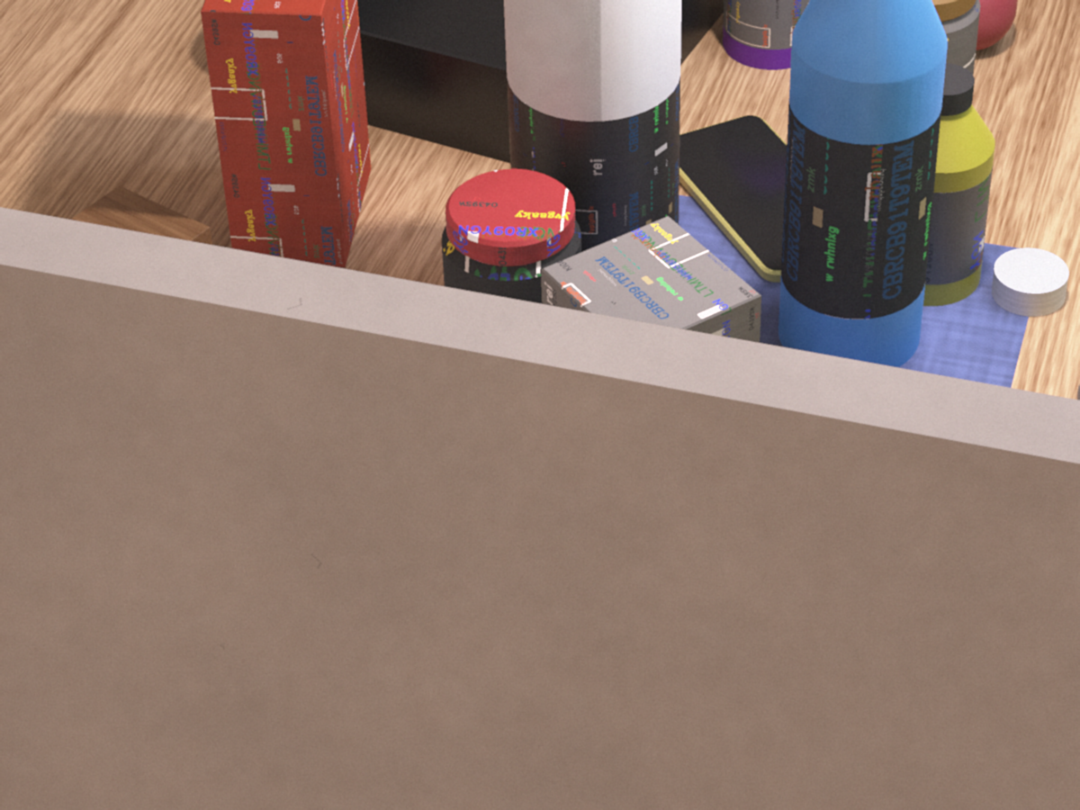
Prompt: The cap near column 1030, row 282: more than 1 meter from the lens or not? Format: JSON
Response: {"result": true}

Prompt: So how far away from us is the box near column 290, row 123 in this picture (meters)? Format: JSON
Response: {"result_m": 1.36}

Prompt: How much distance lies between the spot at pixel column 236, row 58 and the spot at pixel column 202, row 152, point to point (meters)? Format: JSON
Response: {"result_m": 0.18}

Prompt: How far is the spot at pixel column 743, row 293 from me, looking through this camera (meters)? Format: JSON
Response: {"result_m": 1.06}

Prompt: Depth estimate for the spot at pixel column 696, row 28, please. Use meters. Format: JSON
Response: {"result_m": 1.58}

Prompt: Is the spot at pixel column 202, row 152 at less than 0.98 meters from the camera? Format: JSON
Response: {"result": false}

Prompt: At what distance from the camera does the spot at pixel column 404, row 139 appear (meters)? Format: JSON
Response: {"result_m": 1.52}

